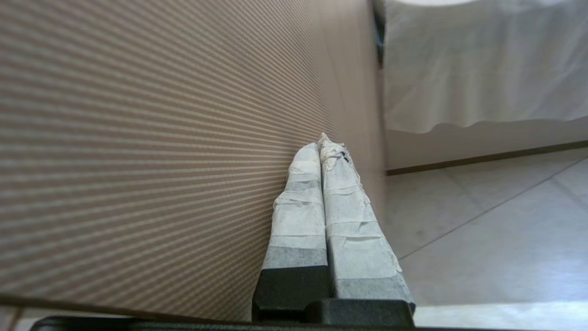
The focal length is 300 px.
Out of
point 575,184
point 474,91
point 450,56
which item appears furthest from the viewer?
point 575,184

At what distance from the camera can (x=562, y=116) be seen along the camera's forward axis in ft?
2.028

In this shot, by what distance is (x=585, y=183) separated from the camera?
27.90 inches

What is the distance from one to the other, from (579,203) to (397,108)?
51.8cm

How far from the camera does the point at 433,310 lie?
67.4 cm

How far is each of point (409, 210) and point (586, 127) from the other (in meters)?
0.440

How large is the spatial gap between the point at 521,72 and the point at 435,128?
0.185 meters

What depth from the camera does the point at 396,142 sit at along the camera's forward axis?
0.714 meters

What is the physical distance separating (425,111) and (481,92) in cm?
10.5

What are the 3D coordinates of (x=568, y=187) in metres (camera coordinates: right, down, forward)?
(0.674, 0.048, 0.715)

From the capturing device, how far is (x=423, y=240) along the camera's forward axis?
0.761 m

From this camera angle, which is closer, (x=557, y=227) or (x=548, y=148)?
(x=557, y=227)

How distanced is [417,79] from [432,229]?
416 millimetres

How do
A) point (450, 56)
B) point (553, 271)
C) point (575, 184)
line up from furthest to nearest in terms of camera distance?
1. point (575, 184)
2. point (553, 271)
3. point (450, 56)

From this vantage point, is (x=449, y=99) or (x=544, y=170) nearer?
(x=449, y=99)

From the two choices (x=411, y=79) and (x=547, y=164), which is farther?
(x=547, y=164)

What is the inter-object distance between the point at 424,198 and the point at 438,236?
10.9 cm

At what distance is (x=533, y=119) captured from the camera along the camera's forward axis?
62.6 centimetres

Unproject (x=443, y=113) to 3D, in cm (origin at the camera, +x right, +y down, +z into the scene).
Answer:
(31.3, -11.4, 61.4)

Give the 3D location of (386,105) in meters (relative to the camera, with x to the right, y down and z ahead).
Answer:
(0.188, -0.128, 0.604)

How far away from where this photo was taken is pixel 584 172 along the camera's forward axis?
72.2cm

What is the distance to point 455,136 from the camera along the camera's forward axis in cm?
69.7

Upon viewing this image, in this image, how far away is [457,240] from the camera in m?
0.733
